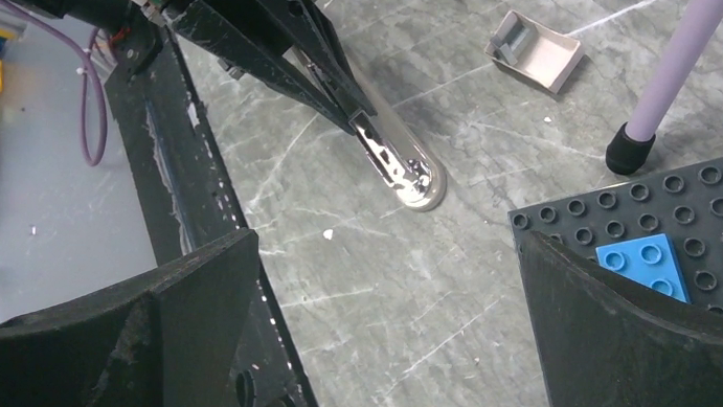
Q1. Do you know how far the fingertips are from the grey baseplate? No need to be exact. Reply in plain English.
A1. I'd put it at 17cm.

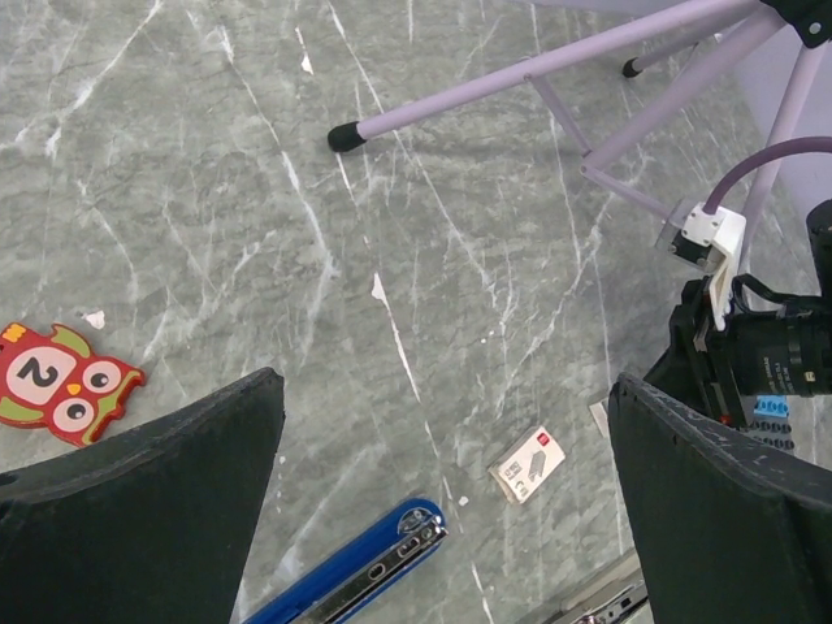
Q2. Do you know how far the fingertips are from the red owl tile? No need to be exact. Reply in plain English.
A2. I'd put it at 25cm.

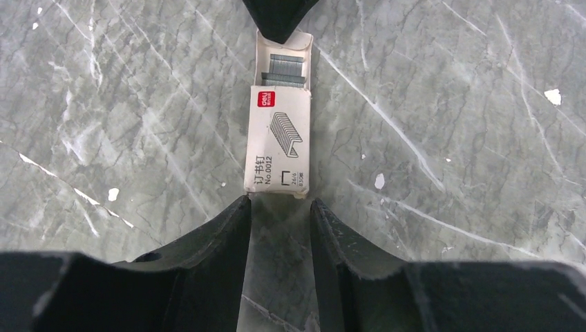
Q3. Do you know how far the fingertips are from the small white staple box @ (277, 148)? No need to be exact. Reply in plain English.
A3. I'd put it at 3cm.

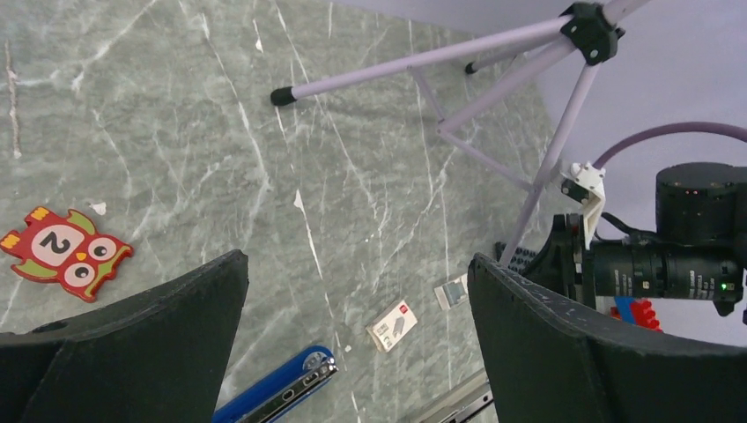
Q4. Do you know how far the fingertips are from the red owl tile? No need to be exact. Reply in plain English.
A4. I'd put it at 25cm.

